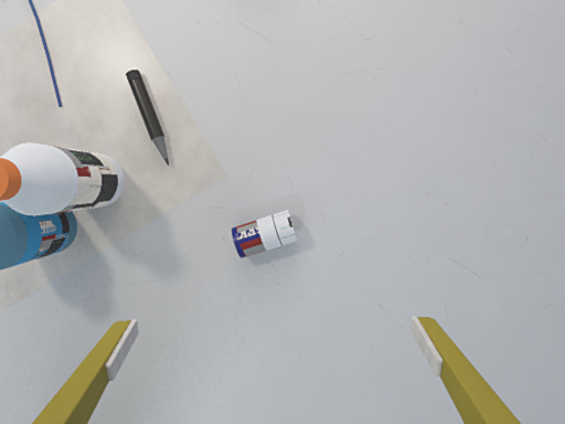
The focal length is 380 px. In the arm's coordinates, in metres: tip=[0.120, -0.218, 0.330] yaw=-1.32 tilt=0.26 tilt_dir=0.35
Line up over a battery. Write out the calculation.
Battery: at (264, 234)
Where the gripper would land: (282, 227)
Offset right in the image ≈ -0.017 m
Offset up in the image ≈ -0.006 m
Image right, in the arm's axes = (cos(yaw), sin(yaw)) = (cos(-1.32), sin(-1.32)) = (0.248, -0.969)
Image up, in the arm's axes = (-sin(yaw), cos(yaw)) = (0.969, 0.248)
Move = offset right * image right + offset up * image up = -0.017 * (0.248, -0.969) + (-0.006) * (0.969, 0.248) = (-0.010, 0.015) m
New position = tip + move = (0.120, -0.218) + (-0.010, 0.015) = (0.110, -0.203) m
Length of the move = sqrt((-0.010)^2 + 0.015^2) = 0.018 m
Lined up already (within 0.02 m)? 0.018 < 0.02, so yes
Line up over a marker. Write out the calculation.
Marker: at (147, 112)
Where the gripper would land: (282, 227)
Offset right in the image ≈ -0.135 m
Offset up in the image ≈ 0.117 m
Image right, in the arm's axes = (cos(yaw), sin(yaw)) = (cos(-1.32), sin(-1.32)) = (0.248, -0.969)
Image up, in the arm's axes = (-sin(yaw), cos(yaw)) = (0.969, 0.248)
Move = offset right * image right + offset up * image up = -0.135 * (0.248, -0.969) + 0.117 * (0.969, 0.248) = (0.080, 0.160) m
New position = tip + move = (0.120, -0.218) + (0.080, 0.160) = (0.200, -0.058) m
Length of the move = sqrt(0.080^2 + 0.160^2) = 0.179 m
Lined up already (within 0.02 m)? 0.179 >= 0.02, so no
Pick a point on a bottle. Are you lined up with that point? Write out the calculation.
Bottle: at (57, 179)
Where the gripper would land: (282, 227)
Offset right in the image ≈ -0.171 m
Offset up in the image ≈ 0.049 m
Image right, in the arm's axes = (cos(yaw), sin(yaw)) = (cos(-1.32), sin(-1.32)) = (0.248, -0.969)
Image up, in the arm's axes = (-sin(yaw), cos(yaw)) = (0.969, 0.248)
Move = offset right * image right + offset up * image up = -0.171 * (0.248, -0.969) + 0.049 * (0.969, 0.248) = (0.005, 0.178) m
New position = tip + move = (0.120, -0.218) + (0.005, 0.178) = (0.125, -0.040) m
Length of the move = sqrt(0.005^2 + 0.178^2) = 0.178 m
Lined up (within 0.02 m)? 0.178 >= 0.02, so no
